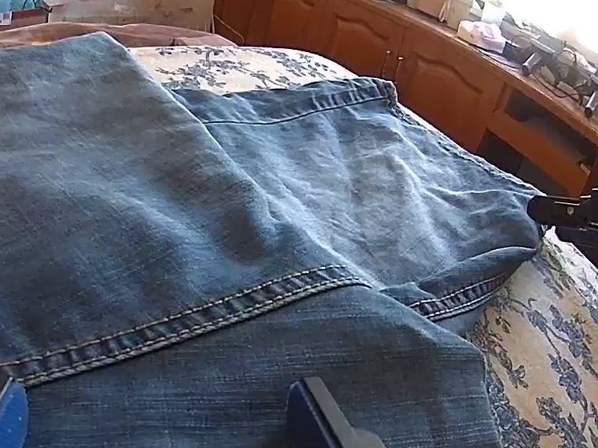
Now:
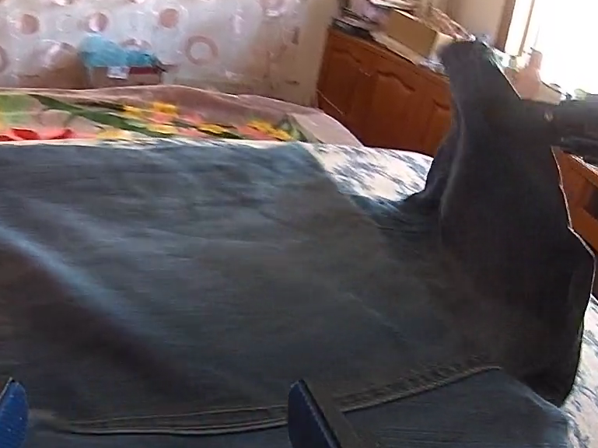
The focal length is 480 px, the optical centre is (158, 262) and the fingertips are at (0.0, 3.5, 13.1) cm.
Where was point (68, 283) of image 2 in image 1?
out of view
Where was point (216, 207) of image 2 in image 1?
out of view
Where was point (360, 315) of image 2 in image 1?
[145, 222]
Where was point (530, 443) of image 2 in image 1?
[418, 401]
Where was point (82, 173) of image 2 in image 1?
out of view
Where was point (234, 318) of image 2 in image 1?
out of view
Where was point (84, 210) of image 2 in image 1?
out of view
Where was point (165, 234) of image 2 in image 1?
out of view
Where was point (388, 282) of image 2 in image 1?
[202, 179]
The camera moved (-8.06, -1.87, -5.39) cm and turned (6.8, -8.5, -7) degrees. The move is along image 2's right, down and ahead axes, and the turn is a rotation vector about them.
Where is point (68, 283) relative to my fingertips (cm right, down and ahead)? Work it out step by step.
Match in image 1: out of view, so can't triangulate
Estimated depth ≈ 21.3 cm
Right of the camera = (x - centre x) · depth / focal length = (68 - 158) · 21.3 / 480 = -4.0 cm
Down from the camera = (y - centre y) · depth / focal length = (283 - 262) · 21.3 / 480 = 0.9 cm
Offset = (right, down, depth) - fingertips = (-4.0, 0.9, 21.3) - (0.0, 3.5, 13.1) = (-4.0, -2.6, 8.2) cm
If I closed now, would that point be between the fingertips? no
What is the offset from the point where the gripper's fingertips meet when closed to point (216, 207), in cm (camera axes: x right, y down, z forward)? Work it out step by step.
Match in image 1: out of view, so can't triangulate
Estimated depth ≈ 27.9 cm
Right of the camera = (x - centre x) · depth / focal length = (216 - 158) · 27.9 / 480 = 3.4 cm
Down from the camera = (y - centre y) · depth / focal length = (207 - 262) · 27.9 / 480 = -3.2 cm
Offset = (right, down, depth) - fingertips = (3.4, -3.2, 27.9) - (0.0, 3.5, 13.1) = (3.4, -6.7, 14.8) cm
If I closed now, would that point be between the fingertips? no
